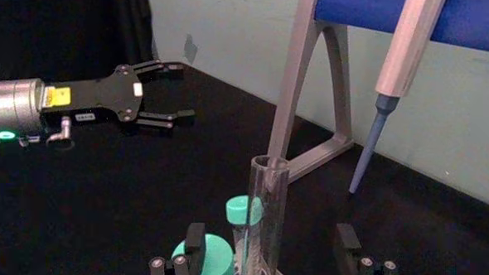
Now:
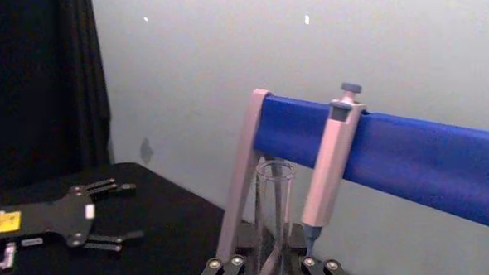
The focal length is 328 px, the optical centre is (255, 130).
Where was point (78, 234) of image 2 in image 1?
[128, 110]
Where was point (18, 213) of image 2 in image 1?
[68, 89]
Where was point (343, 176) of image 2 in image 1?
[431, 37]
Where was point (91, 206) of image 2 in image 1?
[139, 85]
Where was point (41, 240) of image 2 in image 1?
[93, 116]
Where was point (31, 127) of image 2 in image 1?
[75, 27]
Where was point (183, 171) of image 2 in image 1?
[229, 67]
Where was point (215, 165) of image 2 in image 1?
[264, 57]
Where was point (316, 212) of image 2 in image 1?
[394, 79]
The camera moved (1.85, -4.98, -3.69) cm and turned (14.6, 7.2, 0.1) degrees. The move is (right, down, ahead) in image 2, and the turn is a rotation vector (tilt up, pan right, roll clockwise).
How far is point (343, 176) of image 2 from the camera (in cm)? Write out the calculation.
Same point in image 1: (431, 37)
Lens distortion: small
With the camera's turn undone = (431, 37) rotated by (-14.6, -7.2, -0.1) degrees = (376, 125)
Parallax in y = 125 - 176 = -51 px
Pixels from centre = 125 - 130 = -5 px
Depth = (focal length * move down - pixels from centre * move ahead) / parallax = (328 * (-4.98) - (-5) * (-3.69)) / (-51) = (-1633.44 - 18.45) / (-51) = -1651.89 / (-51) = 32.4 cm
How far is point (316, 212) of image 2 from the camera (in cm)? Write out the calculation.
Same point in image 1: (394, 79)
Lens distortion: small
With the camera's turn undone = (394, 79) rotated by (-14.6, -7.2, -0.1) degrees = (347, 163)
Parallax in y = 163 - 212 = -49 px
Pixels from centre = 163 - 130 = 33 px
Depth = (focal length * move down - pixels from centre * move ahead) / parallax = (328 * (-4.98) - 33 * (-3.69)) / (-49) = (-1633.44 - (-121.77)) / (-49) = -1511.67 / (-49) = 30.9 cm
